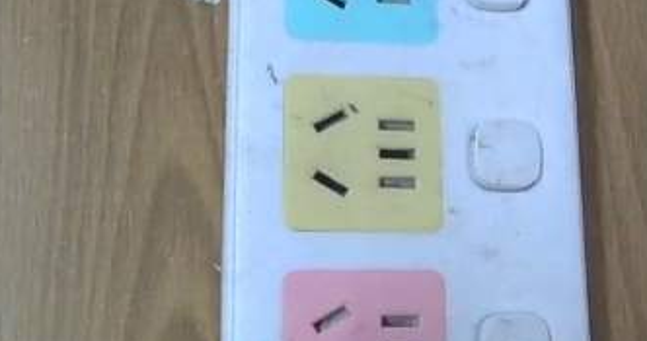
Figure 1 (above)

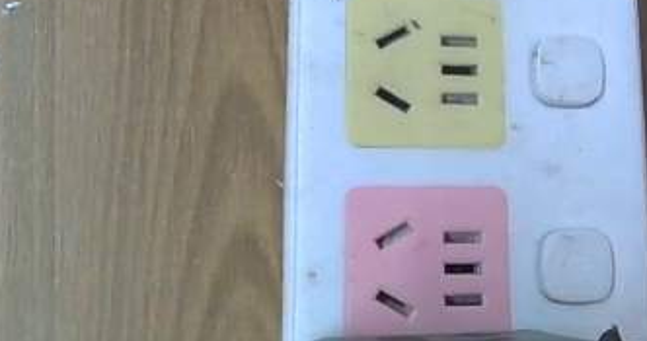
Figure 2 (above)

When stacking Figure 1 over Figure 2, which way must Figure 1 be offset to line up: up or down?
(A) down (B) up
(B) up

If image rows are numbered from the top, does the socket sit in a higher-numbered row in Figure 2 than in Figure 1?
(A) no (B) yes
(A) no

